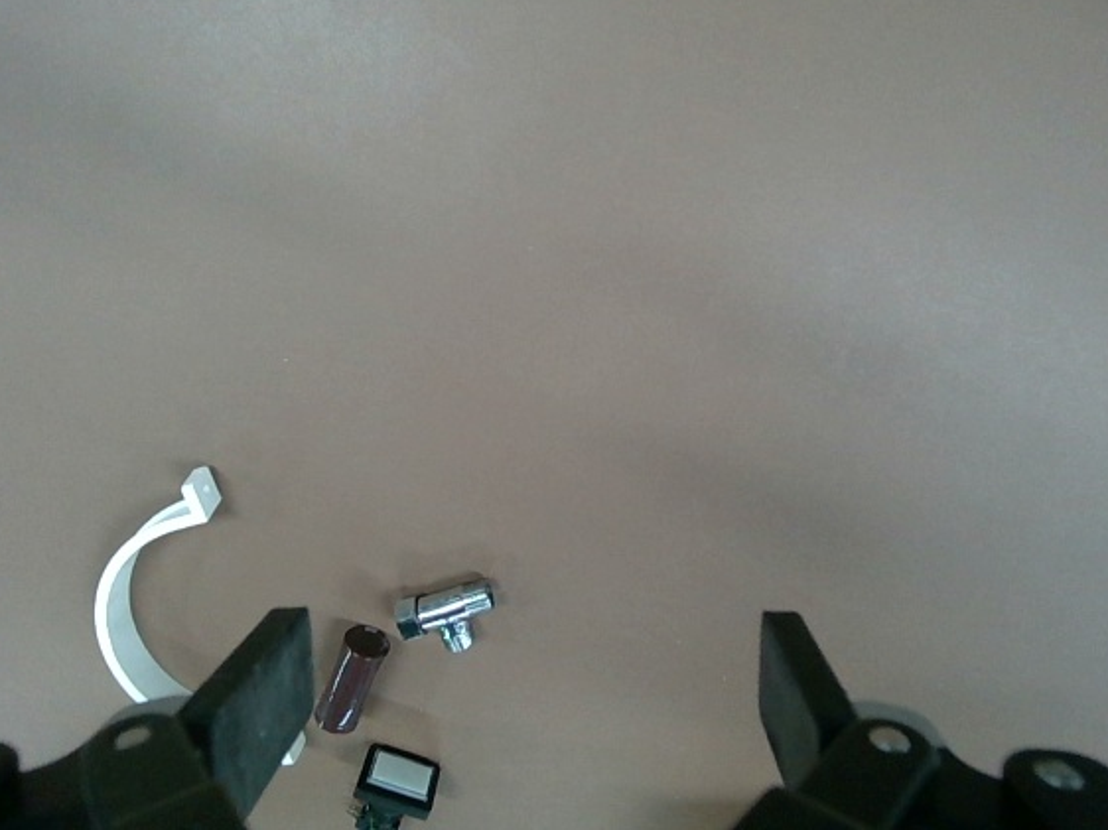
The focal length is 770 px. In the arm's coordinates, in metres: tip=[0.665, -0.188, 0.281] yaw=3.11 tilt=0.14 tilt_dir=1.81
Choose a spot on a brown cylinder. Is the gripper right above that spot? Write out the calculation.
Brown cylinder: at (365, 647)
Going straight down, the gripper lands at: (546, 362)
Error right in the picture ≈ -0.116 m
Error up in the picture ≈ -0.175 m
Picture right, in the arm's axes = (cos(yaw), sin(yaw)) = (cos(3.11), sin(3.11)) = (-1.000, 0.032)
Picture up, in the arm's axes = (-sin(yaw), cos(yaw)) = (-0.032, -1.000)
Move = error right · picture right + error up · picture up = -0.116 · (-1.000, 0.032) + (-0.175) · (-0.032, -1.000) = (0.122, 0.171) m
Goal = tip + move = (0.665, -0.188) + (0.122, 0.171) = (0.787, -0.017) m
Length of the move = √(0.122² + 0.171²) = 0.210 m
Lined up (within 0.02 m)? 0.210 ≥ 0.02, so no
